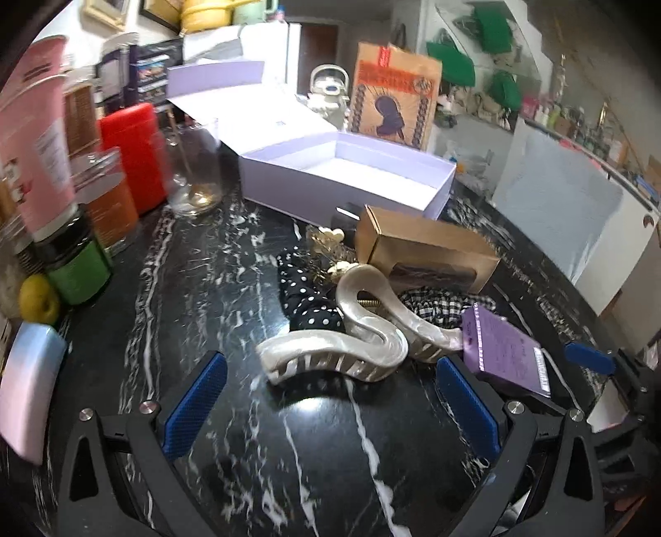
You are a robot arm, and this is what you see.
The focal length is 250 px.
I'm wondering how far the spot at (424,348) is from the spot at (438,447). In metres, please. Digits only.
0.064
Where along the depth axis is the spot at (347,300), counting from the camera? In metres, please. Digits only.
0.147
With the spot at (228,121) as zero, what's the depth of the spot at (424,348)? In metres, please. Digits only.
-0.151
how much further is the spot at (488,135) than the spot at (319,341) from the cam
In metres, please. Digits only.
1.557
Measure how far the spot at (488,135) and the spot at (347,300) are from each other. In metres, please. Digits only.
2.476
